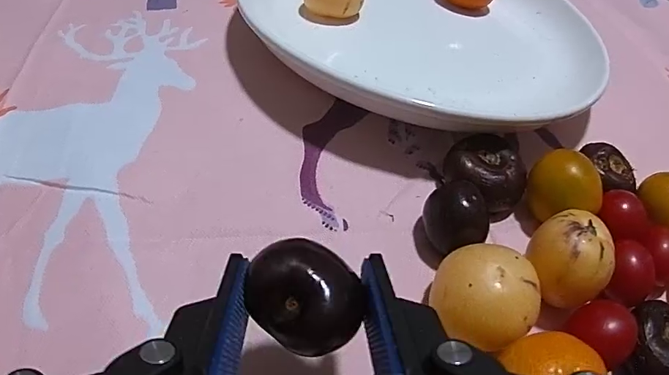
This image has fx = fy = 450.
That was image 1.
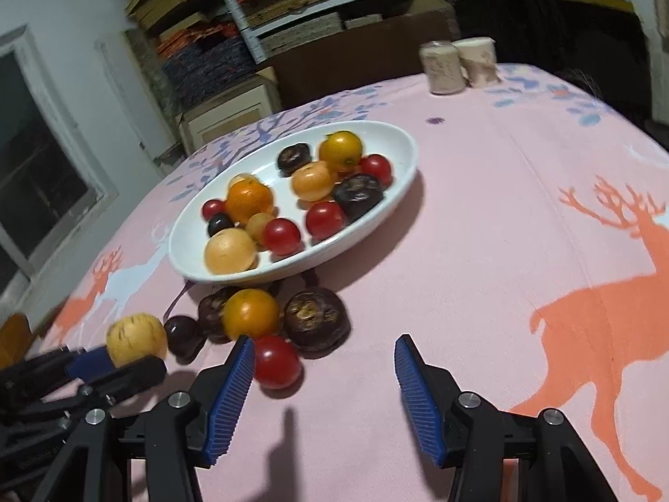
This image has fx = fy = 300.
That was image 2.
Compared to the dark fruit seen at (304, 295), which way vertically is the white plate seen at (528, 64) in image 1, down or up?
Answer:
up
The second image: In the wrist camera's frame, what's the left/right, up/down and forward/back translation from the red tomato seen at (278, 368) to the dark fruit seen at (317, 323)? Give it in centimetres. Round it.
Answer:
2 to the right, 2 up, 2 forward
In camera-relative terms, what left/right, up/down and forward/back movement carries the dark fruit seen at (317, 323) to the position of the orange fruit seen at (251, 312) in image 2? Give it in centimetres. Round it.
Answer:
4 to the left, 0 up, 1 forward
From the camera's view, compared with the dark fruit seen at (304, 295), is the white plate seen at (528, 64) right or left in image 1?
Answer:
right
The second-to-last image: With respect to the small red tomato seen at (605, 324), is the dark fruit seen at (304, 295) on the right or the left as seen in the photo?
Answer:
left
